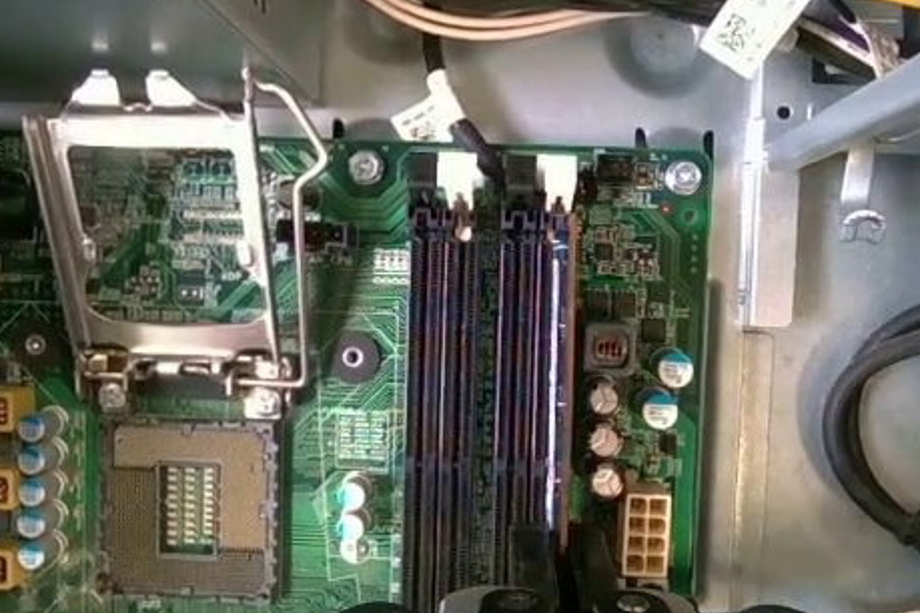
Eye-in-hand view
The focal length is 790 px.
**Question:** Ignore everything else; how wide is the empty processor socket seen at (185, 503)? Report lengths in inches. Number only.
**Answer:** 1.6

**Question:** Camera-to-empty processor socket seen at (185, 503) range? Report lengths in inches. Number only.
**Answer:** 7.2

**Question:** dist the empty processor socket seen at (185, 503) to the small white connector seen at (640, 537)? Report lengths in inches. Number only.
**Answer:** 4.1

